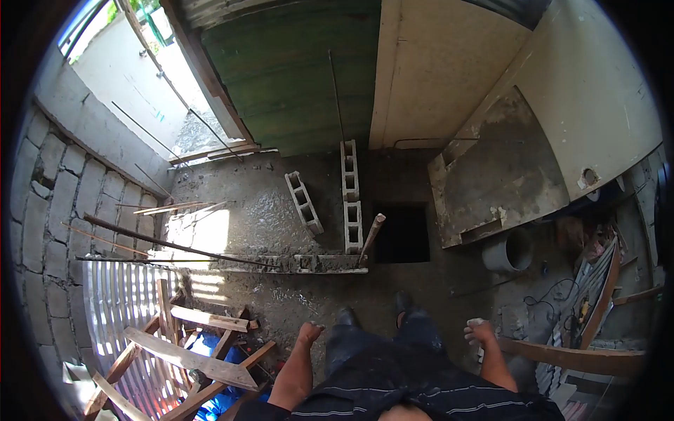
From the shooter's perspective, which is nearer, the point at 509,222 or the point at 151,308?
the point at 509,222

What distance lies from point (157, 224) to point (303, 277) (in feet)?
4.622

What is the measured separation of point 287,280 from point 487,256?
135.2 cm

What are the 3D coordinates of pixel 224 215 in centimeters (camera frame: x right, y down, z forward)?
(-86.9, -0.9, 144.0)

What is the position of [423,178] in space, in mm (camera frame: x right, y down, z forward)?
(601, -283, 1506)

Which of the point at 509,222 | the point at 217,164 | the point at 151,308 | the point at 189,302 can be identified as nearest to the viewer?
the point at 509,222

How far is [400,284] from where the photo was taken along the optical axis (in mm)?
1337

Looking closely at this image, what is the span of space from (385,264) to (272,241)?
76.9 cm

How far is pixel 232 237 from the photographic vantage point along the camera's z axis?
4.672 feet

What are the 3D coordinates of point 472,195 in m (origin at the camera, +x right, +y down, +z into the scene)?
(0.753, -0.124, 1.081)

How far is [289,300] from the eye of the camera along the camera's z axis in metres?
1.280

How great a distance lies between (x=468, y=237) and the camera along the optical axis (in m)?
1.174

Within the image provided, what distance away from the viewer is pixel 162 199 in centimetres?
142.5

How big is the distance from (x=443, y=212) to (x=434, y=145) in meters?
0.544

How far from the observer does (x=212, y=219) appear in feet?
4.771

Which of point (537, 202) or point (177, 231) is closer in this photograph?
point (537, 202)

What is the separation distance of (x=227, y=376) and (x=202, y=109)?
125.70 inches

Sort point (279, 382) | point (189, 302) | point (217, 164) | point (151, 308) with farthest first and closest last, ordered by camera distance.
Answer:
point (217, 164) → point (189, 302) → point (151, 308) → point (279, 382)

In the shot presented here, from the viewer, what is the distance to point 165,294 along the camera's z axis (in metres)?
1.001

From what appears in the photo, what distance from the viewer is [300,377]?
395 millimetres

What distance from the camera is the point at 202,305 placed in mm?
1259

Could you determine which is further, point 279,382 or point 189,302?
point 189,302

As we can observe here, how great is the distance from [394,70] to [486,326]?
1.131 m
